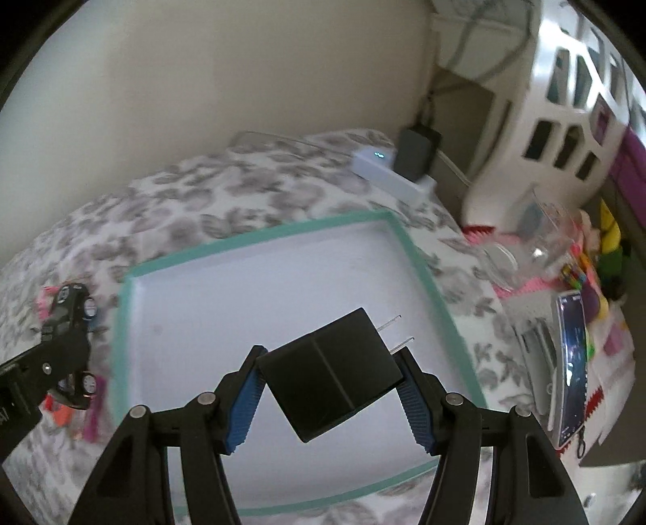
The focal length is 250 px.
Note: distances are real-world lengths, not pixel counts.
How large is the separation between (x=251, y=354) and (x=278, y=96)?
17.39 inches

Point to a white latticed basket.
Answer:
(565, 105)

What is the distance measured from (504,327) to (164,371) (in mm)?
339

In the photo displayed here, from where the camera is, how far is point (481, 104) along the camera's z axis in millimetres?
361

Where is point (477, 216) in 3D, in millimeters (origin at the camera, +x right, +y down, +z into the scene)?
(205, -93, 285)

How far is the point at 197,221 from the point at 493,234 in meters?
0.381

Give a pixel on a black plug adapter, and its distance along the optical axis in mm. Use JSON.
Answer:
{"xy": [329, 368], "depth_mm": 94}

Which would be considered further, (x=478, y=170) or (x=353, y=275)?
(x=478, y=170)

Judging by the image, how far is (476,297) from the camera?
0.230 m

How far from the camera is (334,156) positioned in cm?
35.2

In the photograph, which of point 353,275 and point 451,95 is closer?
point 353,275

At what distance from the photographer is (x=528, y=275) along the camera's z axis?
23.0 centimetres

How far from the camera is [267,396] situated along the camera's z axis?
0.179 metres

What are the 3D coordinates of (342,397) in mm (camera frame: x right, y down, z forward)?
(6, 44, 90)

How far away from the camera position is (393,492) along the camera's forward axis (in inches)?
5.45

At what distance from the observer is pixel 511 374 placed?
18.5cm

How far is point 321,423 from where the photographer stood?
3.38 inches

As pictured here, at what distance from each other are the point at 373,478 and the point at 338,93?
55.0 centimetres

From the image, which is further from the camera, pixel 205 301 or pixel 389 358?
pixel 205 301

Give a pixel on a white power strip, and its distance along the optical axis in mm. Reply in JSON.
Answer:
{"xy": [388, 174], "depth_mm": 290}
